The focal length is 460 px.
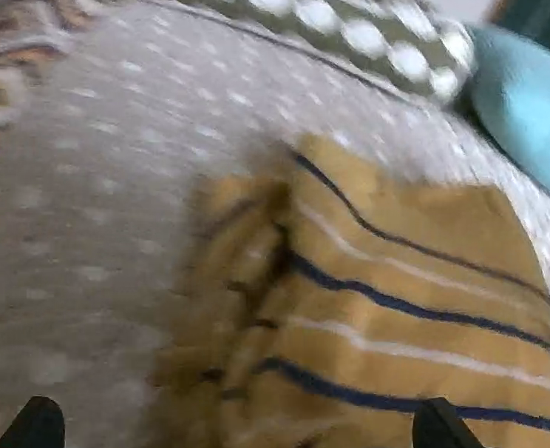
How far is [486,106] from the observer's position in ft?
1.54

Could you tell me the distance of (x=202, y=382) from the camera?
0.595ft

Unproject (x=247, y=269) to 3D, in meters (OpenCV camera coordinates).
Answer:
(-0.013, 0.021, 0.210)

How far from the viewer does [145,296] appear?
200 mm

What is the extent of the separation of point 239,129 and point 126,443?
0.763 ft

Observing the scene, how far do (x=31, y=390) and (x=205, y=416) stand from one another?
70mm

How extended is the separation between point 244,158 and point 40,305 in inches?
6.74

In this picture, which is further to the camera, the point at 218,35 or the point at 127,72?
the point at 218,35

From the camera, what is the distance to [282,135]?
0.34 m

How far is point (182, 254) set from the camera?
0.743 ft

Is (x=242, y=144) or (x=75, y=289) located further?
(x=242, y=144)

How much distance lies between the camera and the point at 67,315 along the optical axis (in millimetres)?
176

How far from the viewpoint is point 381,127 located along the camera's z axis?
429 mm

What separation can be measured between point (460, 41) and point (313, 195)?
0.32 meters

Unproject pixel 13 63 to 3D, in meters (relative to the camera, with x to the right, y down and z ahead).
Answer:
(-0.200, -0.132, 0.300)

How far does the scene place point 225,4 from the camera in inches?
16.74

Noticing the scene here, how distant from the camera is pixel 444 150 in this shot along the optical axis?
0.46m

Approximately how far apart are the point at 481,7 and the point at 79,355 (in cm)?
224.5

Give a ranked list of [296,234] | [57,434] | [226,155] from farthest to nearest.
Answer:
[226,155] > [296,234] > [57,434]

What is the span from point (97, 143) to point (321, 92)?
0.24m

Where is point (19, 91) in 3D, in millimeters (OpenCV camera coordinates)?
(-175, -98, 274)

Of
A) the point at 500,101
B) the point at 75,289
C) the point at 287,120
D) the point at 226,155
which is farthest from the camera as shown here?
the point at 500,101

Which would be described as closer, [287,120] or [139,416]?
[139,416]
